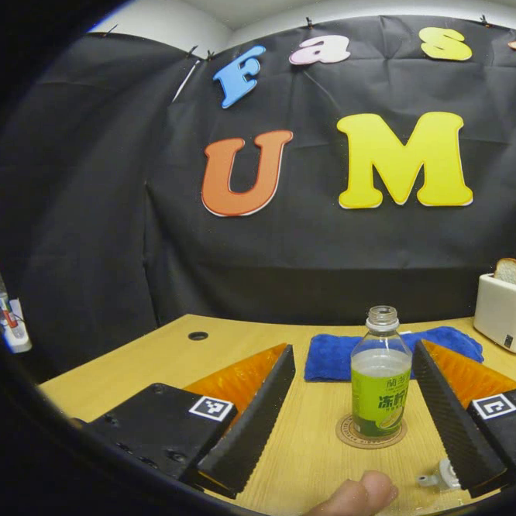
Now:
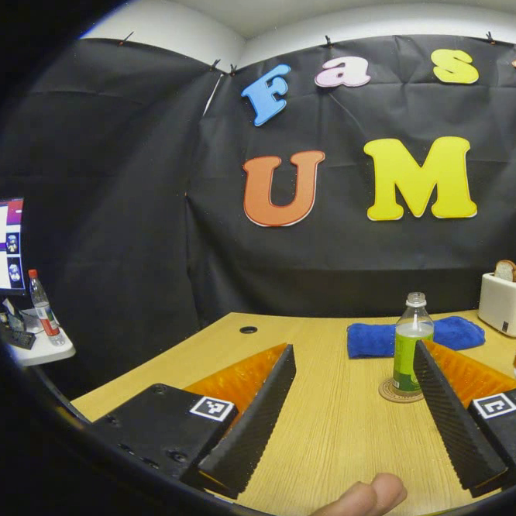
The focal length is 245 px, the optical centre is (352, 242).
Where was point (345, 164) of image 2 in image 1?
[316, 144]
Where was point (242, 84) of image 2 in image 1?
[216, 67]
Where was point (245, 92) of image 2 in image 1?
[217, 75]
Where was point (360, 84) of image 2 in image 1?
[338, 60]
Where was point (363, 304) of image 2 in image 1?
[334, 309]
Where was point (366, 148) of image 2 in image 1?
[340, 124]
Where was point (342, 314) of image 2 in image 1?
[309, 321]
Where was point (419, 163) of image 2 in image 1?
[402, 141]
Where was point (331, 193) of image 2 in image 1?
[297, 177]
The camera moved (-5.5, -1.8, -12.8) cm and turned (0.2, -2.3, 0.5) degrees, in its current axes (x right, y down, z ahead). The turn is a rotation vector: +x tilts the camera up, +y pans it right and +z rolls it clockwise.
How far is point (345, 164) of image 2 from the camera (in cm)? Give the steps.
Match in image 1: (316, 144)
Lens distortion: too large to triangulate
Estimated depth ≈ 73.2 cm
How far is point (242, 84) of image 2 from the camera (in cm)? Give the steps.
Match in image 1: (216, 67)
Lens distortion: too large to triangulate
Estimated depth ≈ 83.0 cm
